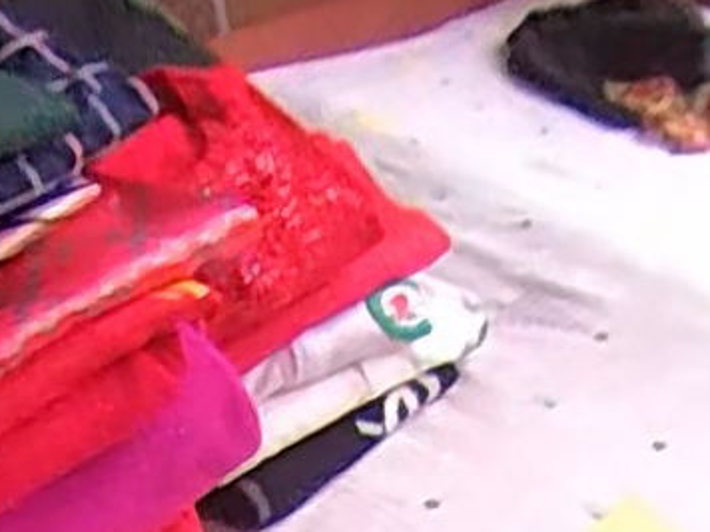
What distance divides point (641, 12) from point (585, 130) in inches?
7.84

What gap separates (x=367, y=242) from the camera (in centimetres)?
82.5

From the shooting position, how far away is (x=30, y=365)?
0.556 meters

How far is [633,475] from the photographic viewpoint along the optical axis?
82.1 cm

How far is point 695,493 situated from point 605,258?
29.1 cm

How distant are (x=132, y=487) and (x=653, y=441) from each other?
15.20 inches

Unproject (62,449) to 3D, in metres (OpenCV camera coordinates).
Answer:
(-0.134, 0.085, 0.584)

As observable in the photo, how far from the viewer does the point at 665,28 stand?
1.415m

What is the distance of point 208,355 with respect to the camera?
0.617m

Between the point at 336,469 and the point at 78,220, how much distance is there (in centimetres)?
30.3

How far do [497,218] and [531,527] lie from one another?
363mm

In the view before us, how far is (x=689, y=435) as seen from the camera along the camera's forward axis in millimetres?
854

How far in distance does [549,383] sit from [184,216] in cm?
36.6

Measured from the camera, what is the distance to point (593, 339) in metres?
0.945

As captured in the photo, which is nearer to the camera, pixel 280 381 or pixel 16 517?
pixel 16 517

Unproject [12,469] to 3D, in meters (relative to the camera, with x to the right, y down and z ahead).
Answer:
(-0.152, 0.091, 0.567)

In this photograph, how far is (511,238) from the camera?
1.051 m

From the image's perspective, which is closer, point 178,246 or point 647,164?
point 178,246

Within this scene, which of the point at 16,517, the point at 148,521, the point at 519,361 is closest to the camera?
the point at 16,517

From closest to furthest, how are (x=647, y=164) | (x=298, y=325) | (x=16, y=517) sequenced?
(x=16, y=517) < (x=298, y=325) < (x=647, y=164)

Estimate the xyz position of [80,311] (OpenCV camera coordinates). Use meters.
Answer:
(-0.124, 0.021, 0.580)

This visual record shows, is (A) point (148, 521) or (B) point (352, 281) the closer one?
(A) point (148, 521)

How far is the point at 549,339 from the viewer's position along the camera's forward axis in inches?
37.18
